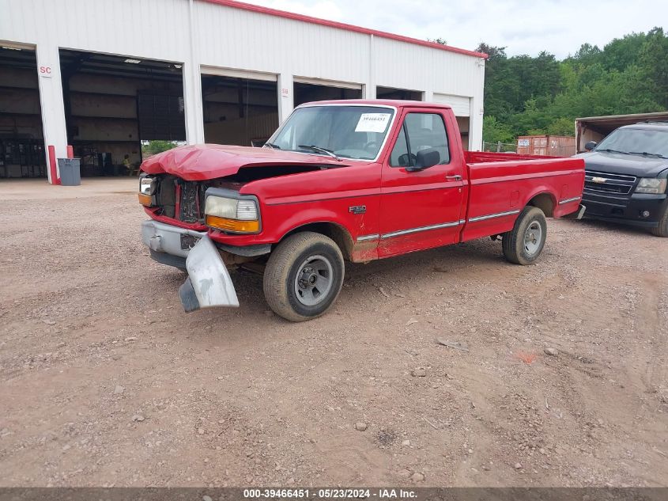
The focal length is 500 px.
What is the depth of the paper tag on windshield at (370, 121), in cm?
507.4
